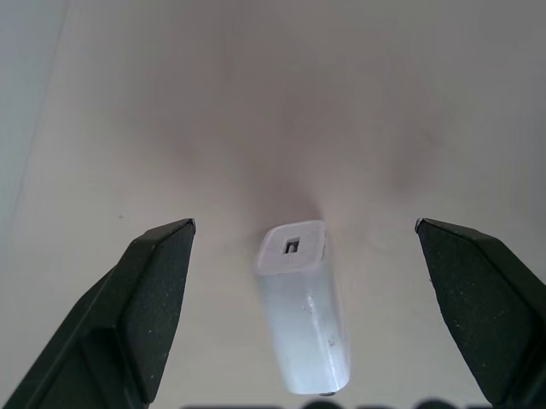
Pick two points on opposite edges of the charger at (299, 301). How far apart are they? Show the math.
Actual span: about 5.8 cm
Edge pixels: (285, 225), (317, 393)
Span in the image = sqrt((317 - 285)^2 + (393 - 225)^2) = 171 px
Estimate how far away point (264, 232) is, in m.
0.138
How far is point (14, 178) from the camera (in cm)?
16.7
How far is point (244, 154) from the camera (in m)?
0.131
